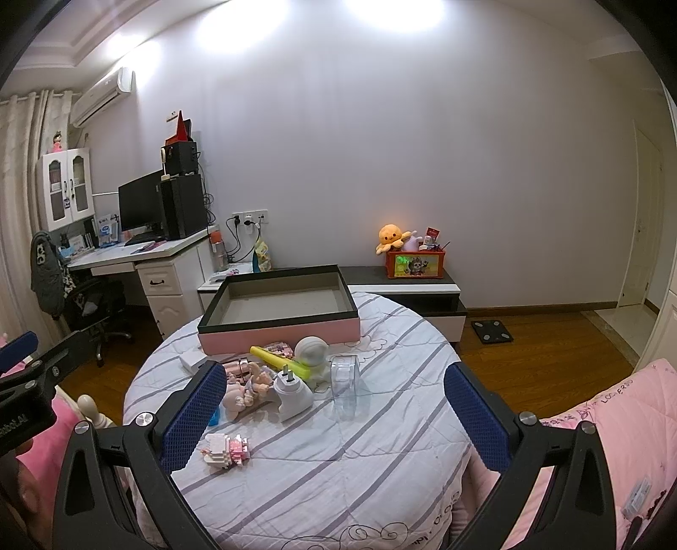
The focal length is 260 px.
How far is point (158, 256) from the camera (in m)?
1.146
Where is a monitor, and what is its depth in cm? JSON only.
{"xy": [139, 201], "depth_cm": 140.2}
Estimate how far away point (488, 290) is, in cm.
166.4
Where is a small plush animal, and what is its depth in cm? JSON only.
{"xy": [391, 235], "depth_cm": 140.2}
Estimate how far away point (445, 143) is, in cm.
129.5
